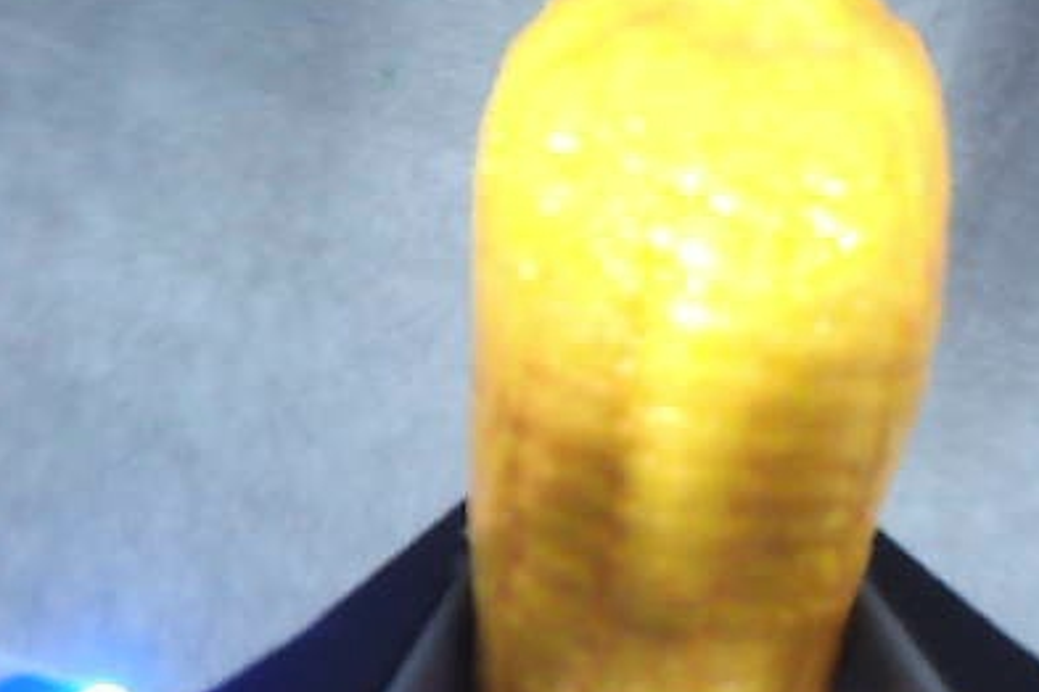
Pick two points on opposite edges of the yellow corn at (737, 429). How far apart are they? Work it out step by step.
Real size ≈ 3.6 cm
Opposite edges: (473, 420), (901, 435)
Apparent size = √((901 - 473)² + (435 - 420)²) = 428 px
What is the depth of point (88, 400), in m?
0.341
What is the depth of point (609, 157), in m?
0.088
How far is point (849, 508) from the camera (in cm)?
9.9
